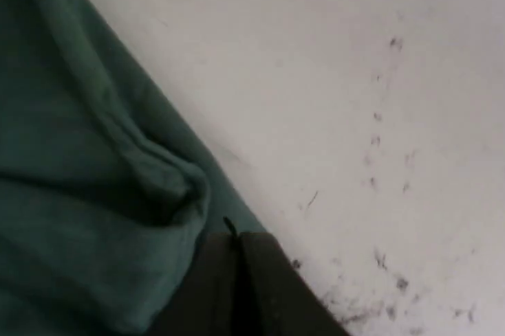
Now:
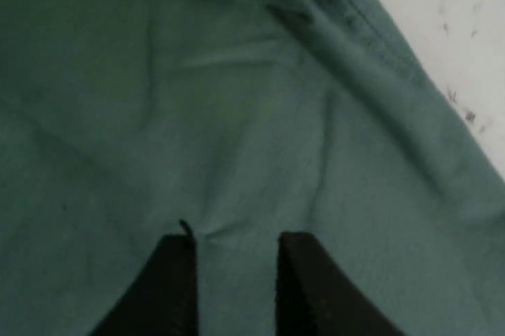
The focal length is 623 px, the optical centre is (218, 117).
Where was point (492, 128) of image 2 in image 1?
[434, 291]
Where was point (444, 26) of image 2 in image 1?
[375, 175]
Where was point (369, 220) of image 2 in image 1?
out of view
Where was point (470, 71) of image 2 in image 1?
[407, 226]
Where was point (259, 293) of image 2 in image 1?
out of view
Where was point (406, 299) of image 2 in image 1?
out of view
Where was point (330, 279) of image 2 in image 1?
on the gripper
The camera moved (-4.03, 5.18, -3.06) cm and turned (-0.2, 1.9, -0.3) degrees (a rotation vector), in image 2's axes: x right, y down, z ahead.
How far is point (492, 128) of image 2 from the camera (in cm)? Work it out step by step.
Match in image 1: (434, 291)
Lens distortion: small
With the camera's turn undone = (434, 291) rotated by (0.2, -1.9, 0.3) degrees = (410, 288)
Disparity in y = 288 - 128 = 160 px
Pixels from centre = 288 - 117 = 171 px
Depth = (focal length * move down - pixels from centre * move ahead) / disparity = (623 * 5.18 - 171 * (-3.06)) / 160 = (3227.14 - (-523.26)) / 160 = 3750.4 / 160 = 23.4 cm
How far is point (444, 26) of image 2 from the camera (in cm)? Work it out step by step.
Match in image 1: (375, 175)
Lens distortion: small
With the camera's turn undone = (375, 175) rotated by (0.2, -1.9, 0.3) degrees = (353, 173)
Disparity in y = 173 - 26 = 147 px
Pixels from centre = 173 - 117 = 56 px
Depth = (focal length * move down - pixels from centre * move ahead) / disparity = (623 * 5.18 - 56 * (-3.06)) / 147 = (3227.14 - (-171.36)) / 147 = 3398.5 / 147 = 23.1 cm
